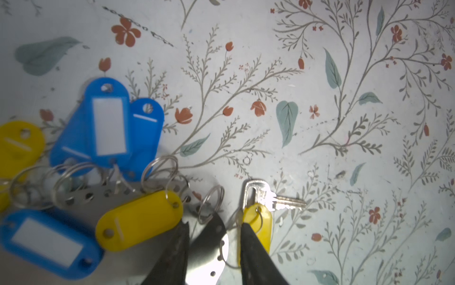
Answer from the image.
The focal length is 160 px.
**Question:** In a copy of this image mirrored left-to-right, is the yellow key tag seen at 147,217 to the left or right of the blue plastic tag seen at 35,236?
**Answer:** left

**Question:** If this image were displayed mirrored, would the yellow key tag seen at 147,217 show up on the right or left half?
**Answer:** right

